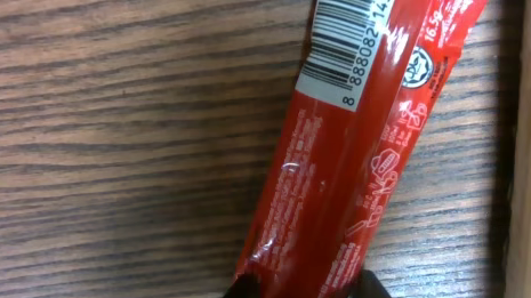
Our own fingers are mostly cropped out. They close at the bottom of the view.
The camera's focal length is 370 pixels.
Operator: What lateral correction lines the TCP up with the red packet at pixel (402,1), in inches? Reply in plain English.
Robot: Around 0.8 in to the right.
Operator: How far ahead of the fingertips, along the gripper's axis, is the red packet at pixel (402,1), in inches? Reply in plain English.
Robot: Close to 0.3 in.
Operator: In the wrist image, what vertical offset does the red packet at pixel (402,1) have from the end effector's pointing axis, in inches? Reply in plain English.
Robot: Around 2.7 in up, I think.
